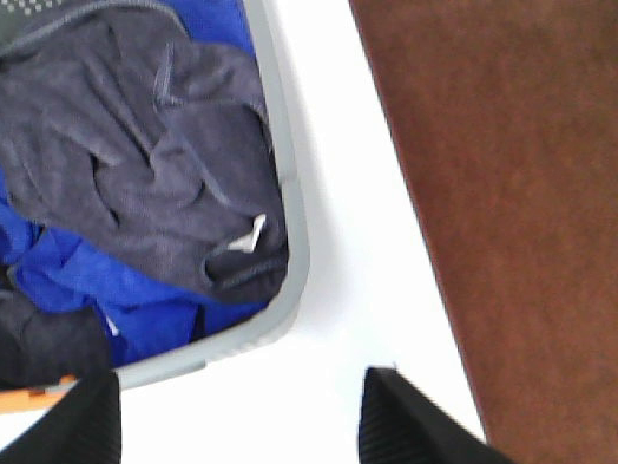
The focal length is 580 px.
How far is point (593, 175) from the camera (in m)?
0.46
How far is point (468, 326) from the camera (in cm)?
44.1
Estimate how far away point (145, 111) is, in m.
0.43
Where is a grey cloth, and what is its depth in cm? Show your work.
Pixel: (124, 126)
Opposite edges: (98, 247), (195, 43)
Span in pixels = √((195 − 98)² + (247 − 43)²) = 226 px
Actual span ≈ 17.1 cm
Depth = focal length × actual span / span in pixels = 580 × 17.1 / 226 = 43.9 cm
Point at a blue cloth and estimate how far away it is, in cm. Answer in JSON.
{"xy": [64, 274], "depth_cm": 41.8}
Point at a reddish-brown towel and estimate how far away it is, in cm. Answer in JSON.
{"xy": [498, 91], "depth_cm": 48.5}
